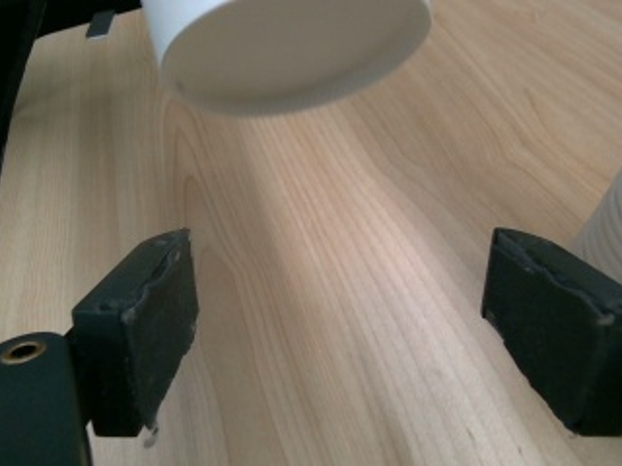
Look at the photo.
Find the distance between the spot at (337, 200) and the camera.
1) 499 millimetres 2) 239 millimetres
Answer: 2
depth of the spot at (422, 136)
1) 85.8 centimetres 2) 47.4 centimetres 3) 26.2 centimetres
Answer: 3
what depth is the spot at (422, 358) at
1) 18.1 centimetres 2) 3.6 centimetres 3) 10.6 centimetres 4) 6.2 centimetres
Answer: 1
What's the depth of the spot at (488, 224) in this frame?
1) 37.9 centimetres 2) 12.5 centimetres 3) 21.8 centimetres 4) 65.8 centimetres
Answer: 3
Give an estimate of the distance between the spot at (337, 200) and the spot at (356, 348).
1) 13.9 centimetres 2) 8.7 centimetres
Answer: 2
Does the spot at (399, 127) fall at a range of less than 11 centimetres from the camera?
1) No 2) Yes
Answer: 1
